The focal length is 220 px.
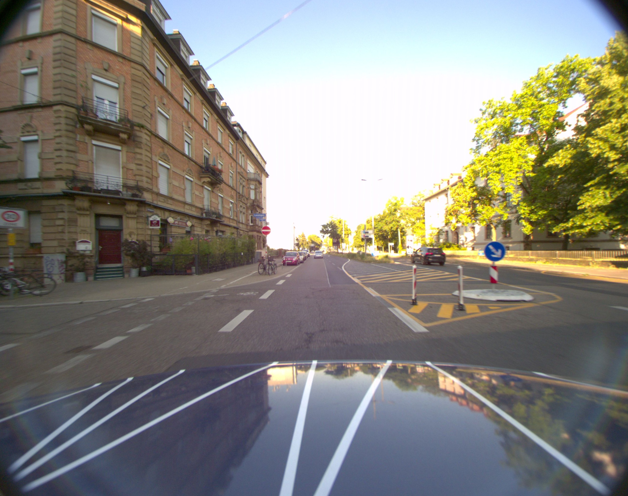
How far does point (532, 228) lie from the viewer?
23.4 meters

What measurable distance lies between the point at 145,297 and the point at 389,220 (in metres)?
45.0

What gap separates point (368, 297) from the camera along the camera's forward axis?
805 cm

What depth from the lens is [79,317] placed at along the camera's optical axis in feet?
19.4

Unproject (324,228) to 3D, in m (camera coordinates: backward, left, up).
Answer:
(-60.12, -2.50, 5.94)

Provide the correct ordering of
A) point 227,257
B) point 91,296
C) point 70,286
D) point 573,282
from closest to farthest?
point 91,296 < point 70,286 < point 573,282 < point 227,257

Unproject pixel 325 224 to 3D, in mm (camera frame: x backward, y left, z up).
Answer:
(-64582, -3015, 7608)

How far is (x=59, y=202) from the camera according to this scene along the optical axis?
36.4 ft

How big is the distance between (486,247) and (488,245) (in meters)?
0.56

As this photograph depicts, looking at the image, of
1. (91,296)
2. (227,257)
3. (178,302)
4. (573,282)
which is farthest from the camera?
(227,257)

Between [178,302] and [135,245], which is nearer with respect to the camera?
[178,302]

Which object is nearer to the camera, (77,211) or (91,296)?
(91,296)

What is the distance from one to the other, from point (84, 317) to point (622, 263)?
97.5 feet

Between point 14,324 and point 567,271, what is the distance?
2718 cm

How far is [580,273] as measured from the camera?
47.6ft

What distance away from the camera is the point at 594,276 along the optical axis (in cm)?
1291

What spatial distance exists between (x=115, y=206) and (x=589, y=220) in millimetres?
30894

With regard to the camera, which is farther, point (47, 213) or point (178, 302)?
point (47, 213)

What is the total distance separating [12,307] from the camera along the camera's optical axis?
23.5 feet

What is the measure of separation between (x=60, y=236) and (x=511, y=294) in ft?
66.8

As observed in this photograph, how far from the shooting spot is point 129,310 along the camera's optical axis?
256 inches

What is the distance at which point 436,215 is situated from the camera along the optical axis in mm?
49819

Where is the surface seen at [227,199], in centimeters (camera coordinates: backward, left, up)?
(-2471, 979, 565)
